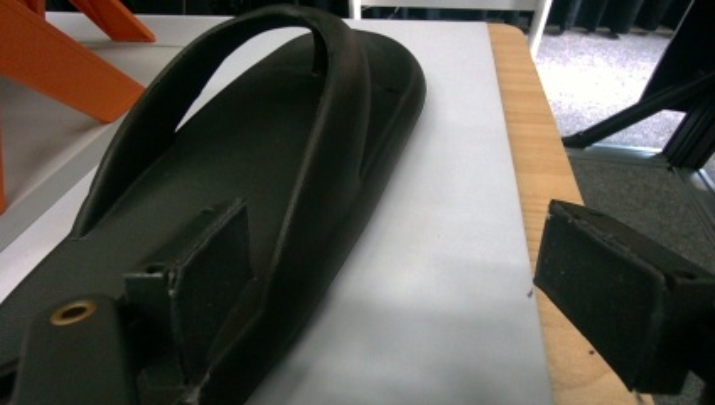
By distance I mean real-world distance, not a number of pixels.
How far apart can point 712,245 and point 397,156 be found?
1.113 metres

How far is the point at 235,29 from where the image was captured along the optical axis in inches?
6.85

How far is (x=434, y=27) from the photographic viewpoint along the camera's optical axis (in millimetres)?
335

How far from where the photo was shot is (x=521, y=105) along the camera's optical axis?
267mm

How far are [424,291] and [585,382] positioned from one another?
0.063 m

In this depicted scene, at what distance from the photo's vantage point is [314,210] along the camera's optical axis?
0.409 ft

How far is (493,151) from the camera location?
0.659 feet

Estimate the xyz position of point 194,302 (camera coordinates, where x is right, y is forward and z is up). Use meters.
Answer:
(-0.031, 0.069, -0.019)

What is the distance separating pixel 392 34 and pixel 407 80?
0.132m

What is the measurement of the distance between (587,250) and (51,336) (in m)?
0.097

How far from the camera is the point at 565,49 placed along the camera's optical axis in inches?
65.48

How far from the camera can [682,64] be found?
0.945 metres

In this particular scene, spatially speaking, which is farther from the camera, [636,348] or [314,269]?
[314,269]

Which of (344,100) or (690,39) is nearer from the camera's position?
(344,100)

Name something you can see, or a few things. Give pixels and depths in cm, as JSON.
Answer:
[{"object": "rack", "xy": [51, 68], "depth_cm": 17.6}]

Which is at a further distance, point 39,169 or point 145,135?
point 39,169

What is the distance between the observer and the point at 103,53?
0.952ft

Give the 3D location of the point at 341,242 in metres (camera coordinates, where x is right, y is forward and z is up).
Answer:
(-0.006, 0.134, -0.015)
